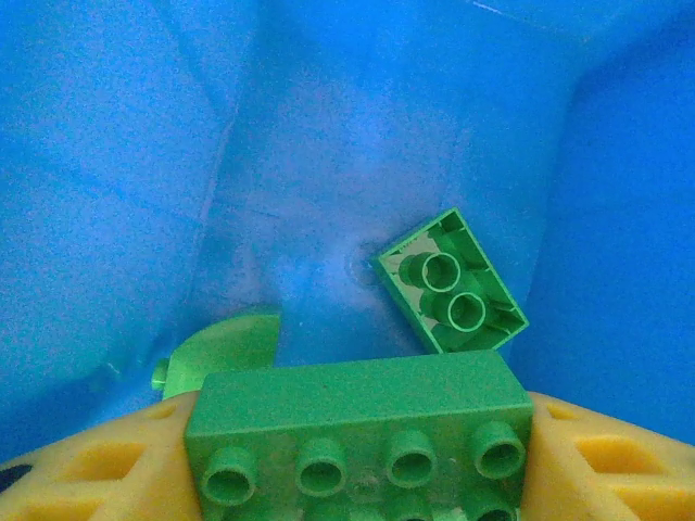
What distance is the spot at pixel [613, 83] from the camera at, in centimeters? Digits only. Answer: 15.5
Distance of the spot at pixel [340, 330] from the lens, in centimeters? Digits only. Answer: 15.9
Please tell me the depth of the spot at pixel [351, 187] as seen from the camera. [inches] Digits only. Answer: 6.3
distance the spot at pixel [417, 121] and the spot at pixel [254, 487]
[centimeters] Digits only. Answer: 13.7
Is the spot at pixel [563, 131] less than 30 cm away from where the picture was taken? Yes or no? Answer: yes
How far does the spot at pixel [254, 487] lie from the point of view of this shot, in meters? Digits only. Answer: 0.072
